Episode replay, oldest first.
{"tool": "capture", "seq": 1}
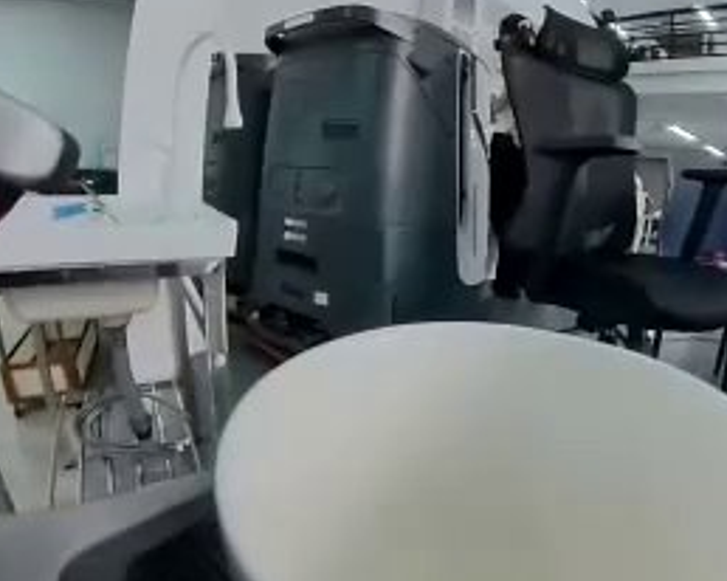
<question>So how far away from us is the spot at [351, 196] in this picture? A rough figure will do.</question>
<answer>1.1 m</answer>
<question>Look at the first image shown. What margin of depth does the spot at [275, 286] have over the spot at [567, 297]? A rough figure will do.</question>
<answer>0.5 m</answer>
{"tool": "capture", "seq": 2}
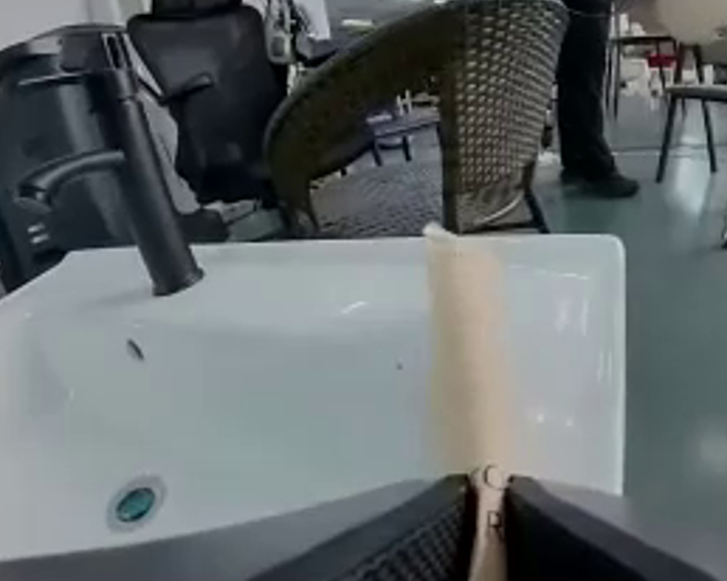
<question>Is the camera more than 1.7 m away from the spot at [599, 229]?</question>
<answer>no</answer>
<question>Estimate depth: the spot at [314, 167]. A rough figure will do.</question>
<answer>0.6 m</answer>
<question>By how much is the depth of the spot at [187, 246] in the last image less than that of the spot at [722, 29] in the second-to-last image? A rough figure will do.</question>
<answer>3.2 m</answer>
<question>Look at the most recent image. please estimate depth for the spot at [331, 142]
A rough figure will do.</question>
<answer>0.5 m</answer>
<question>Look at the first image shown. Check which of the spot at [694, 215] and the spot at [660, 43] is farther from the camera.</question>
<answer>the spot at [660, 43]</answer>
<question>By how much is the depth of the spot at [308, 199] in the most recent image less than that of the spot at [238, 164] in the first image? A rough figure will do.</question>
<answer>0.8 m</answer>
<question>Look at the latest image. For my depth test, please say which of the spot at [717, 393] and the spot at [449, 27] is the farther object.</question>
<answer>the spot at [717, 393]</answer>
